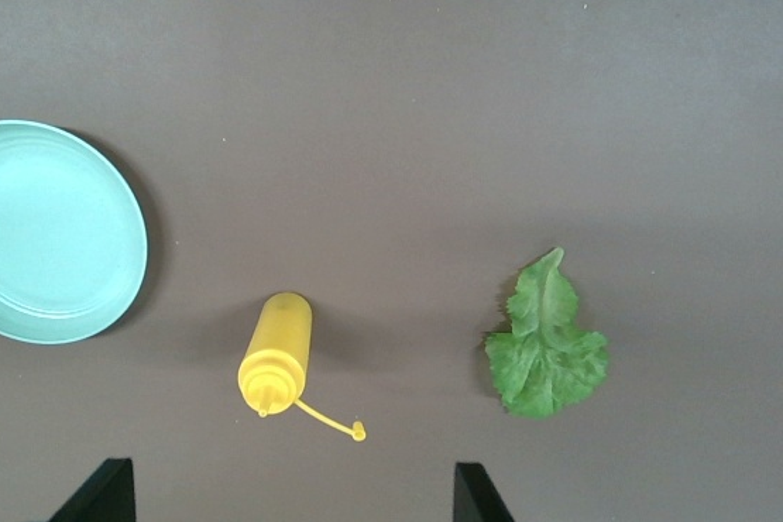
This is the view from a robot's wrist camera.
Along the tool axis, the yellow squeeze bottle sits beyond the tool tip by 218 millimeters.
Laterally, the leaf lies away from the gripper tips by 214 millimeters to the right.
Along where the gripper points, the separation between its tips and the leaf is 346 millimeters.
Relative to where the gripper currently aims, the mint green plate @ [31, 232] lies 258 millimeters to the left and 61 millimeters up.
The horizontal offset in the image from the tool tip to the yellow squeeze bottle is 28 millimeters to the left.
